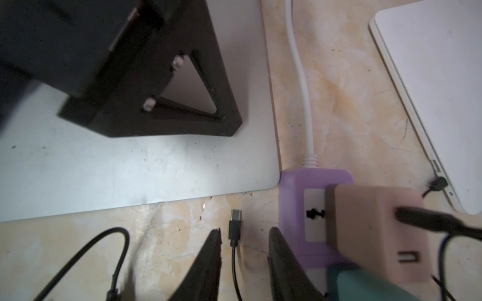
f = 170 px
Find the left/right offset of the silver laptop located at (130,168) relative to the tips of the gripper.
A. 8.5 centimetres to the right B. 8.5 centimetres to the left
B.
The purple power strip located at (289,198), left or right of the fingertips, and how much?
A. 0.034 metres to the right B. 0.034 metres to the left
A.
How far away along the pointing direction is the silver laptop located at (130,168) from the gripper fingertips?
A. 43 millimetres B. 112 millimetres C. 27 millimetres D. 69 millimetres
A.
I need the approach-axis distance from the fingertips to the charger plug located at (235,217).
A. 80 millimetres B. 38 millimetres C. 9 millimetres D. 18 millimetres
B.
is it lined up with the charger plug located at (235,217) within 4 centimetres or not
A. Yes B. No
A.
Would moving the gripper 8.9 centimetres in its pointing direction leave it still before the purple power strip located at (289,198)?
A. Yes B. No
B.
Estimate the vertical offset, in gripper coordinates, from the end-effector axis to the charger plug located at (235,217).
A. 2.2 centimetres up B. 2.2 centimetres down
B.
